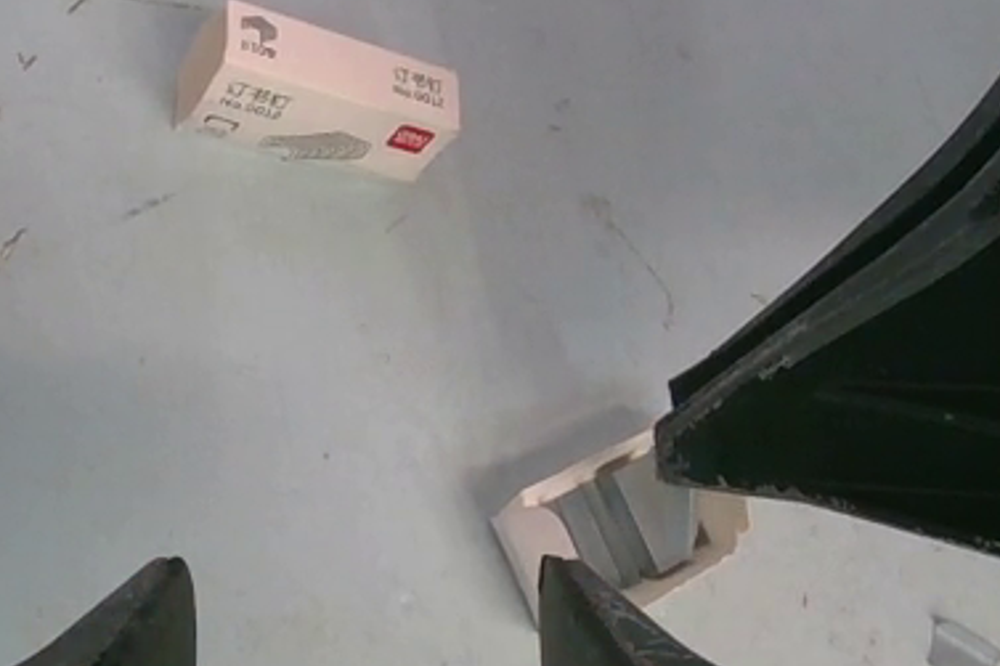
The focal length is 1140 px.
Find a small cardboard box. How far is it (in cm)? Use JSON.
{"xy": [290, 88], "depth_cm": 22.9}
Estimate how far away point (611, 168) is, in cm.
30.4
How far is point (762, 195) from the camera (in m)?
0.331
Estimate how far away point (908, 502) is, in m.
0.200
